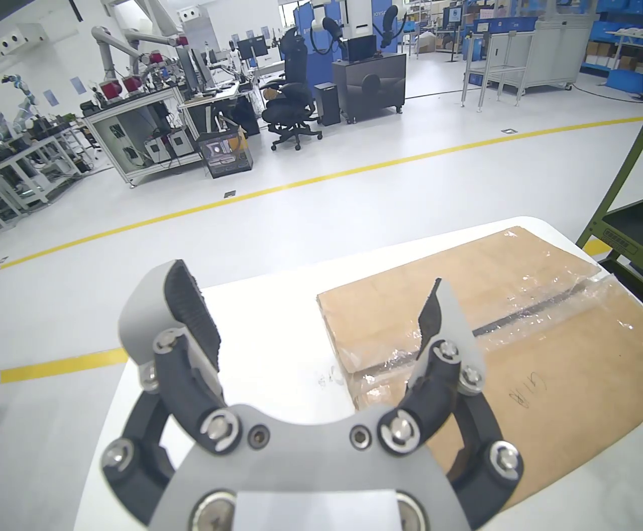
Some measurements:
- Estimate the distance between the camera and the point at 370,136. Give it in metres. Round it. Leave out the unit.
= 2.8
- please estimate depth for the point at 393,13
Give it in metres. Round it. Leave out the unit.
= 2.6
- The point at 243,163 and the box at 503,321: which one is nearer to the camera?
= box at 503,321
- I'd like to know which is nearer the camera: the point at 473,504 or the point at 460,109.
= point at 473,504
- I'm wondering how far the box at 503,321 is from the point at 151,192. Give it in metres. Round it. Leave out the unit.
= 3.4
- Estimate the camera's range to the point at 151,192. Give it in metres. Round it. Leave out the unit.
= 2.7
